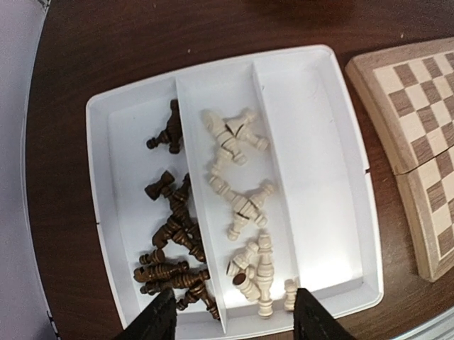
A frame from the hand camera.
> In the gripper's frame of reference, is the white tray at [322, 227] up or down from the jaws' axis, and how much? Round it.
0.06 metres down
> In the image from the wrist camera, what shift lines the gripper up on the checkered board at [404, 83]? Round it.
0.20 metres to the right, then 0.10 metres up
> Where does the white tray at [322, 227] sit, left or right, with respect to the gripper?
Right
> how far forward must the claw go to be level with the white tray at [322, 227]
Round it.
0.13 metres
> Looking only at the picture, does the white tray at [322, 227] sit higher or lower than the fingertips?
Higher
